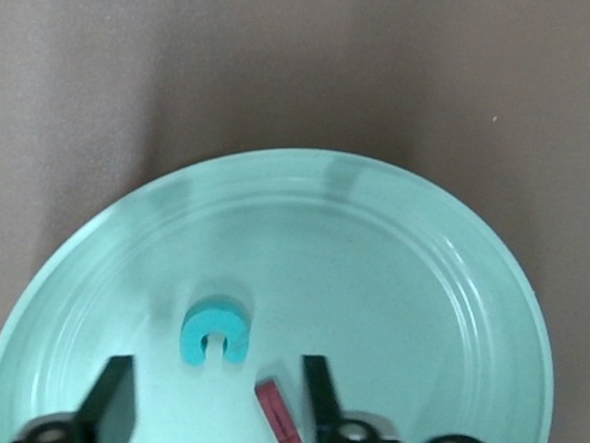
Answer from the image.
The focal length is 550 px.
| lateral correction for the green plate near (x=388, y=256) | right |
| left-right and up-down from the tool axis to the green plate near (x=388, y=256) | 5.9 cm right; 3.1 cm up |
